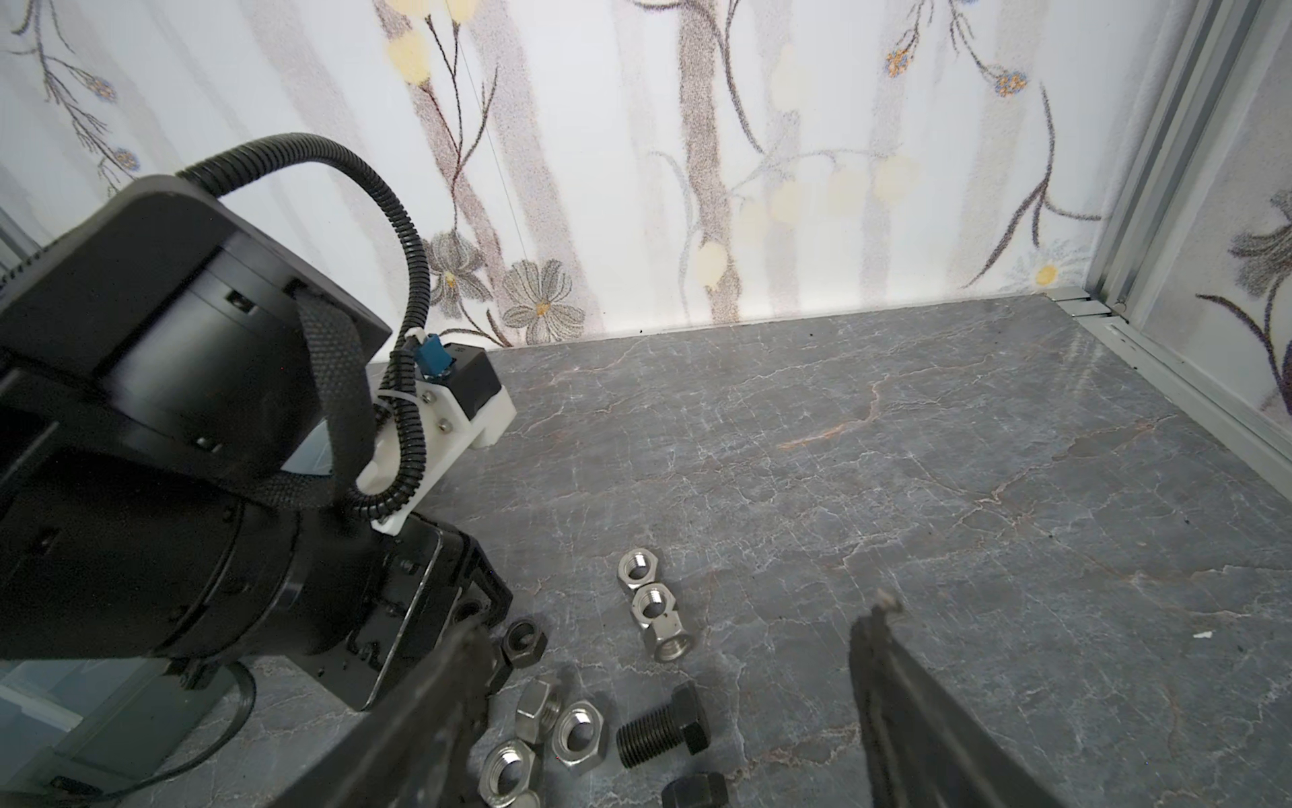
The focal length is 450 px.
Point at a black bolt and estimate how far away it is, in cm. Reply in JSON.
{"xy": [675, 722], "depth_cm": 20.6}
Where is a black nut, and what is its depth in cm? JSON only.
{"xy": [527, 641], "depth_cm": 26.3}
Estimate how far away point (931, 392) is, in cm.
36.4
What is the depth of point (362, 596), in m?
0.18
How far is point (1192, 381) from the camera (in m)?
0.34
